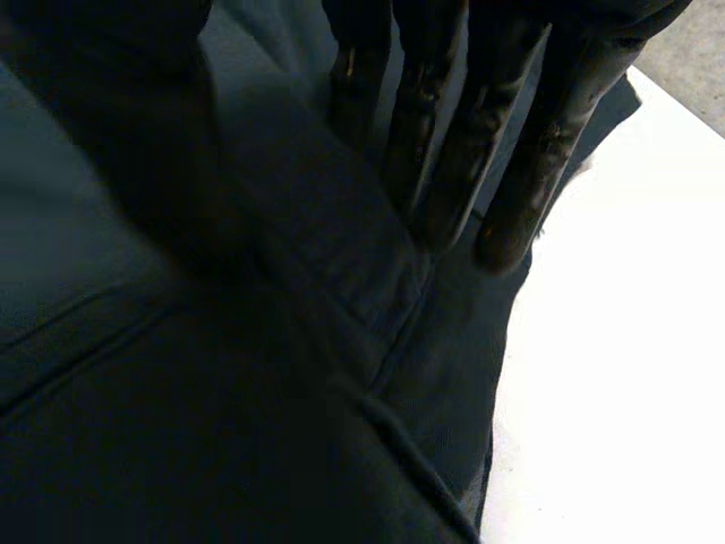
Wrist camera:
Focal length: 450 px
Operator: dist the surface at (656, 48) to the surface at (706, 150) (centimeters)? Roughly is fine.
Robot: 17
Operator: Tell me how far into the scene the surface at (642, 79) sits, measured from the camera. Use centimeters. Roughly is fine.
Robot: 50
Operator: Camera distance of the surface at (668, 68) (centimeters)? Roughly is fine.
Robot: 51
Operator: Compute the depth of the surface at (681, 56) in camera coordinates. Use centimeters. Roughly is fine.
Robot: 50
